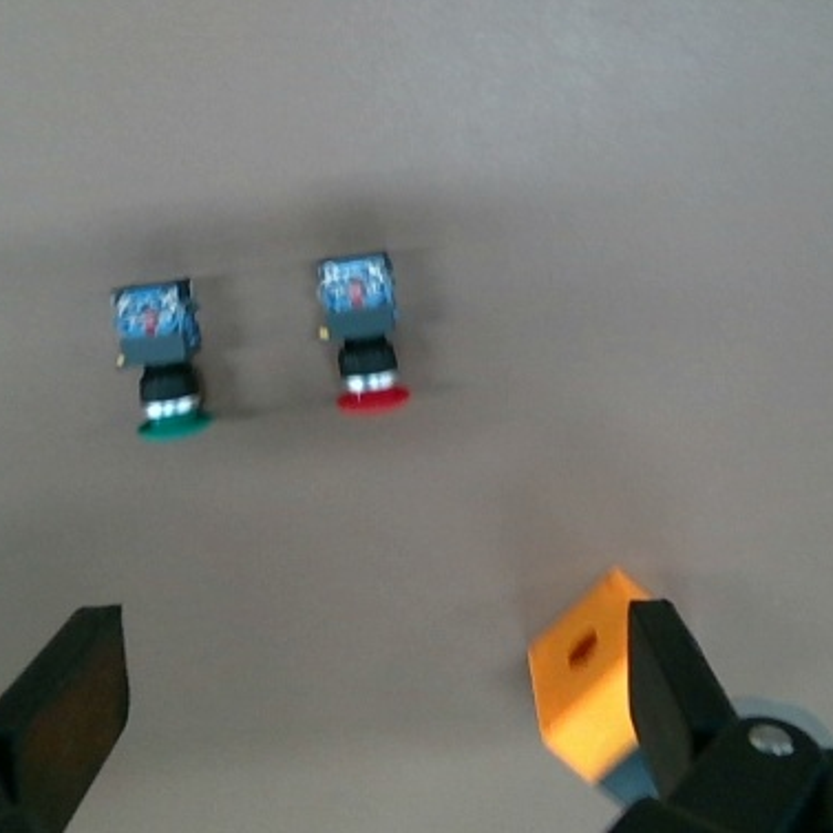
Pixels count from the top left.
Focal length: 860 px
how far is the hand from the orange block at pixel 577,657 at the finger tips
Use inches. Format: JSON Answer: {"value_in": 12.3}
